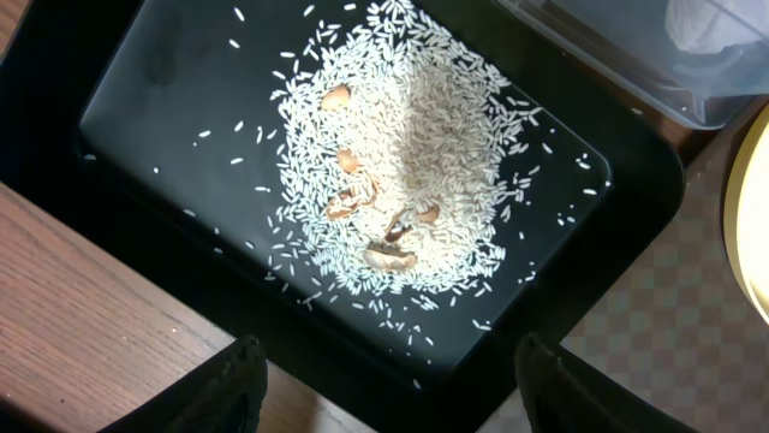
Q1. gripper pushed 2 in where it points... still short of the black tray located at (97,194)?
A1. yes

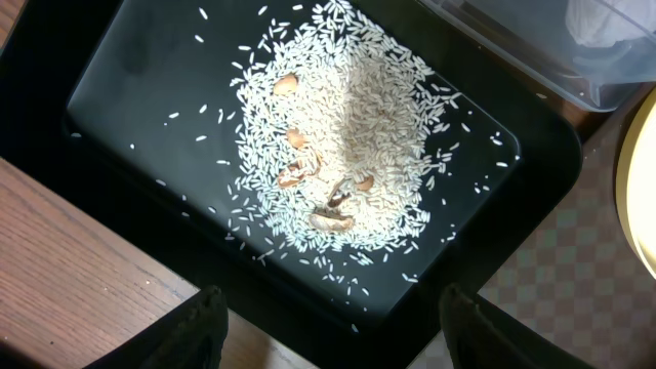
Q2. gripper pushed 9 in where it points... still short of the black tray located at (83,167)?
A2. no

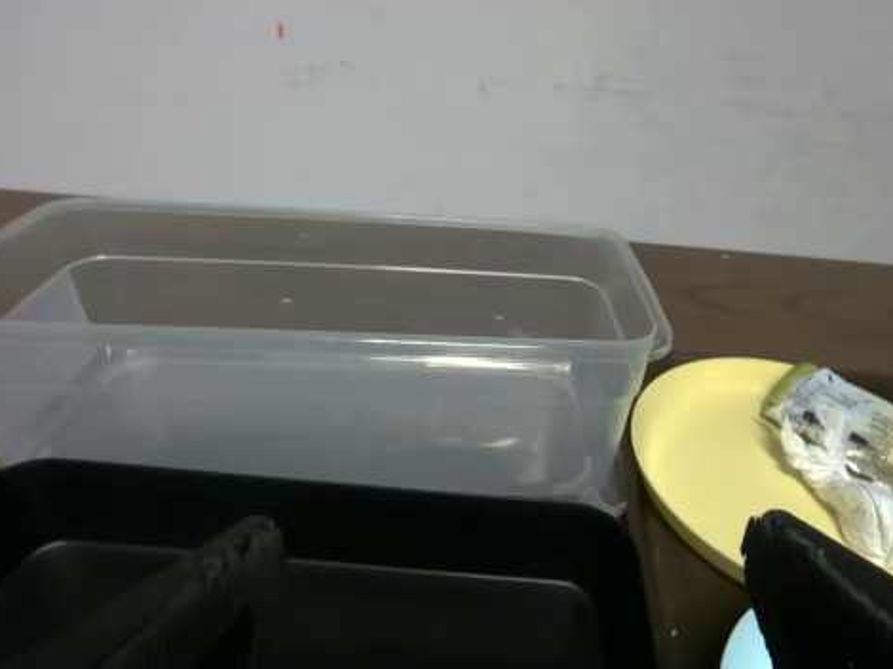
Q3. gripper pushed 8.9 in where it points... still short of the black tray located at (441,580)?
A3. no

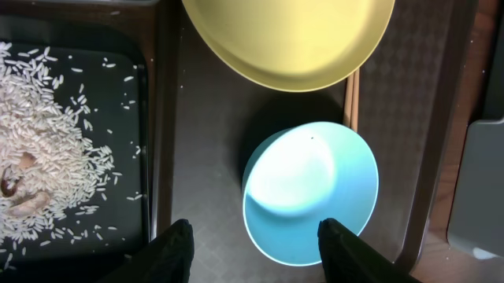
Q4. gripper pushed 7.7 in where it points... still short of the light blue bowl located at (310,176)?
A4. no

